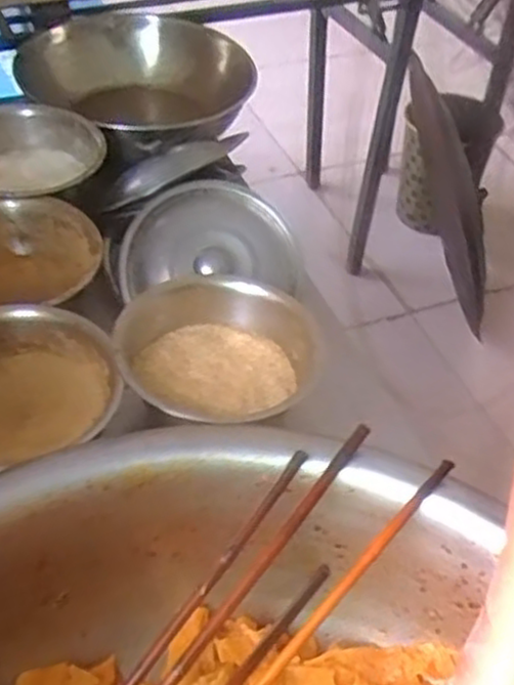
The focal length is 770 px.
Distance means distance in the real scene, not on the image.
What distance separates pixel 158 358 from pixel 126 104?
0.61 metres

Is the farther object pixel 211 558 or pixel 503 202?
pixel 503 202

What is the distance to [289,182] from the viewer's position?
2274mm

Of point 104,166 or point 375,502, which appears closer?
point 375,502

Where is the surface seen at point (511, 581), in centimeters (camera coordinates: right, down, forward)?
(13.6, 12.7, 39.6)

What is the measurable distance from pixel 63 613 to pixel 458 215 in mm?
1396

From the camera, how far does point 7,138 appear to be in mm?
969

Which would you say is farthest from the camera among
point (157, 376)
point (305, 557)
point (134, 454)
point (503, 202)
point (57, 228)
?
point (503, 202)

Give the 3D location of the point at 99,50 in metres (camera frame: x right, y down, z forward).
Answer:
(-0.225, -0.411, 1.174)

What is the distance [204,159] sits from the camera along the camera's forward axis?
3.073ft

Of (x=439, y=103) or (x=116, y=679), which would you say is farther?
(x=439, y=103)

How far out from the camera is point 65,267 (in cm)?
88.0

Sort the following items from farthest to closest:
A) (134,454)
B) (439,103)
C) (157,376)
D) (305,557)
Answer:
(439,103)
(157,376)
(305,557)
(134,454)

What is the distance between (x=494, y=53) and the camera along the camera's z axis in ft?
5.98

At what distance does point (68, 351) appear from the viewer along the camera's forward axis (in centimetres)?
72.2

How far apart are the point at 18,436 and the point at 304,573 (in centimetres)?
28.2

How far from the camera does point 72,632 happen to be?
1.770ft

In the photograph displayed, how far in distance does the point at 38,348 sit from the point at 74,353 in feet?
0.10

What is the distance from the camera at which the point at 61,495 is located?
482 millimetres

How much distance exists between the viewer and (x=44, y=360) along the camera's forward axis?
2.330ft

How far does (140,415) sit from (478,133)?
1345mm

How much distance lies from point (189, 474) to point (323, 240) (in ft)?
5.73

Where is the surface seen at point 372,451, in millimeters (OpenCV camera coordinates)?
(77, 73, 507)
